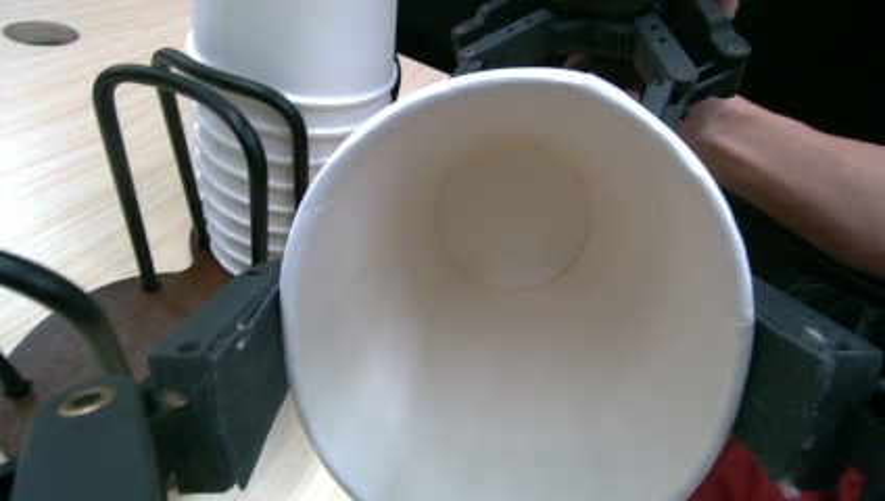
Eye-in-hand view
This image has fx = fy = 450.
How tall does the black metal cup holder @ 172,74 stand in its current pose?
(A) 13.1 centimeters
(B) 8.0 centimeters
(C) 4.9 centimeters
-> (A) 13.1 centimeters
